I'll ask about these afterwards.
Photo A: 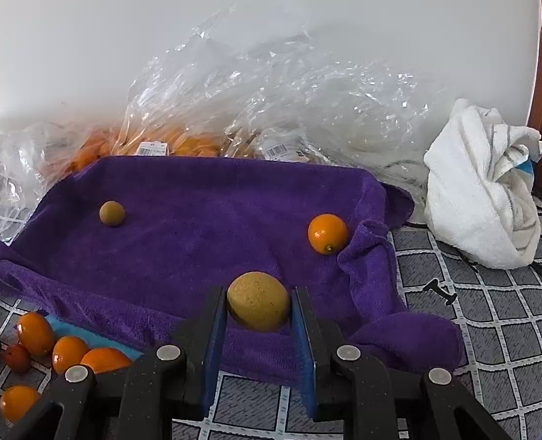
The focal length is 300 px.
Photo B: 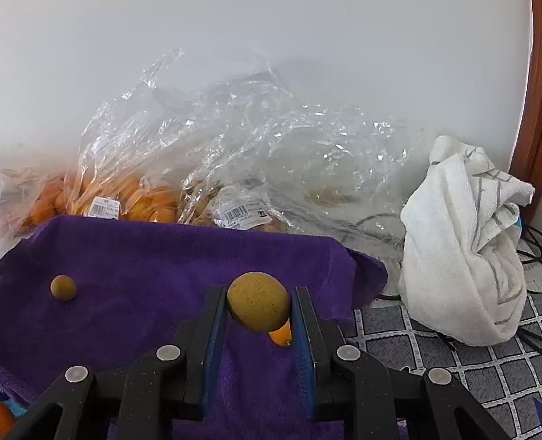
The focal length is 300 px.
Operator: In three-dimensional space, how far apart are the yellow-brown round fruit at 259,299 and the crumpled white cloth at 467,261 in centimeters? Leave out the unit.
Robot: 18.4
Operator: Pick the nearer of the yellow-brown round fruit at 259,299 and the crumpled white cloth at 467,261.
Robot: yellow-brown round fruit
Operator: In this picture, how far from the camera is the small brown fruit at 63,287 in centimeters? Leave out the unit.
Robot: 23.7
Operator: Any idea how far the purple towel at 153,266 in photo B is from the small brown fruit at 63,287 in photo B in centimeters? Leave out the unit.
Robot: 9.7
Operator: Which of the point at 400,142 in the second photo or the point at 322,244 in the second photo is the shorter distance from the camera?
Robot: point at 322,244 in the second photo
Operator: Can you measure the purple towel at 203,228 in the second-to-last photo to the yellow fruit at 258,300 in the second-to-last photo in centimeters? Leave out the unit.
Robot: 18.7
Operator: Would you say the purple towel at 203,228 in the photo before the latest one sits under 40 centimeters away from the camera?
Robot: yes
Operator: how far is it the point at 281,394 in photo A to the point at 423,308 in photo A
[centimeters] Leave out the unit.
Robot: 12.5
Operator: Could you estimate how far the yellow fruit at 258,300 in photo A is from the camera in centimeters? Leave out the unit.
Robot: 10.9
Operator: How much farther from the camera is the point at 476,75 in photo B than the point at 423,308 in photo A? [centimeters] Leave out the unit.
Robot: 12.6
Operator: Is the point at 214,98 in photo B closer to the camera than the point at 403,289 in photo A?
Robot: no
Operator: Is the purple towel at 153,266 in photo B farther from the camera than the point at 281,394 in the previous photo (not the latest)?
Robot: yes
